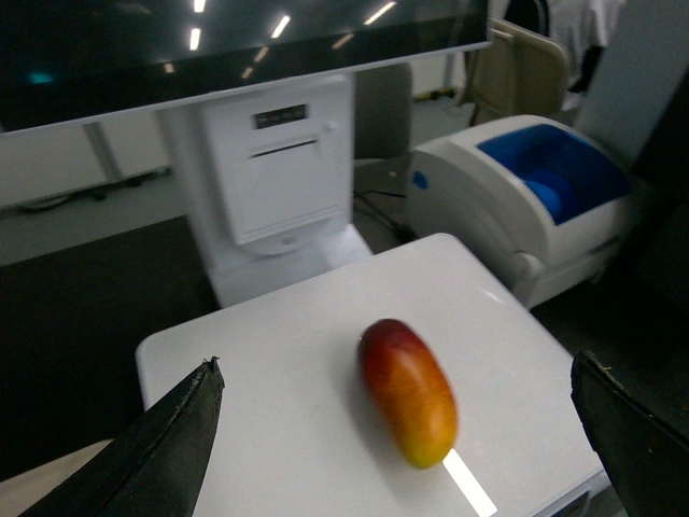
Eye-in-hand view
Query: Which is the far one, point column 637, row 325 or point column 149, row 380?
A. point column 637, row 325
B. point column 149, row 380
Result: A
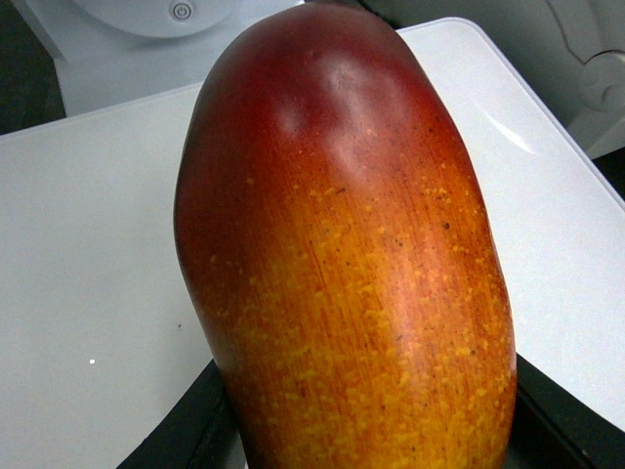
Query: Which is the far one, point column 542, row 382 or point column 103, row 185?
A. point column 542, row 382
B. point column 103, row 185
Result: B
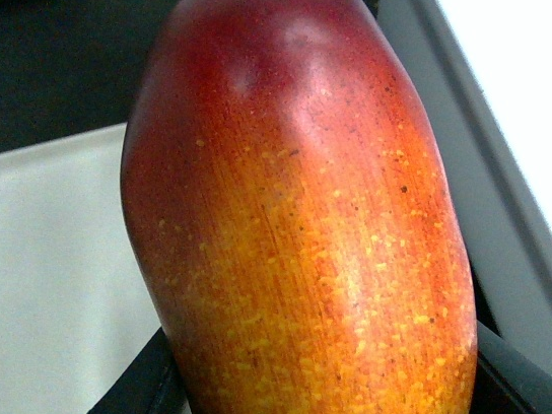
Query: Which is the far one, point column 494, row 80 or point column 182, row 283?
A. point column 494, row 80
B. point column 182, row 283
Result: A
